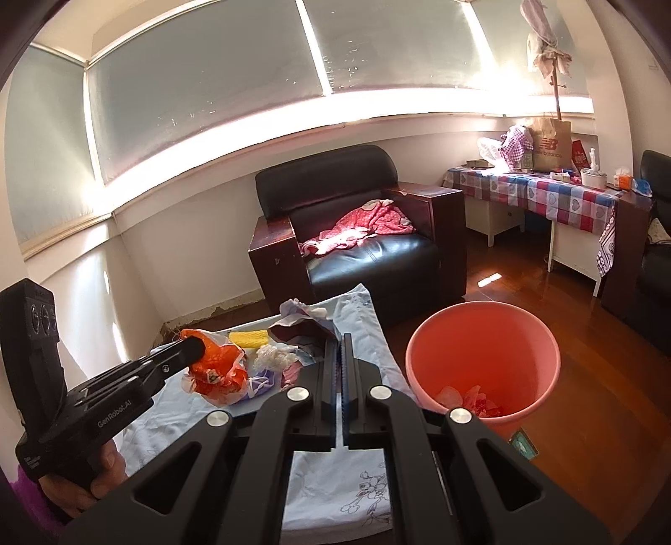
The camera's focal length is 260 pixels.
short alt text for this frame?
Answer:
Two grippers working by a pile of crumpled wrappers in a sunlit living room.
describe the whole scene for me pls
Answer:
A gripper is held over a small surface draped in pale blue cloth, with a pile of crumpled bags and wrappers on it and a coral-red bucket to the right. Behind it are a dark armchair with a red patterned cloth on the seat and a checked-cloth table holding assorted items. A second hand-held gripper is on the left, and covered windows run along the back wall.
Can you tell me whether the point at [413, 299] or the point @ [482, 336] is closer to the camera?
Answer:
the point @ [482, 336]
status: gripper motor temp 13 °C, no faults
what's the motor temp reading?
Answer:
13 °C
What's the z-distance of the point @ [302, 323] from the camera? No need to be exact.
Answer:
12cm
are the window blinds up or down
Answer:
Mostly down
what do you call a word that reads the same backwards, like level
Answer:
It's called a palindrome.
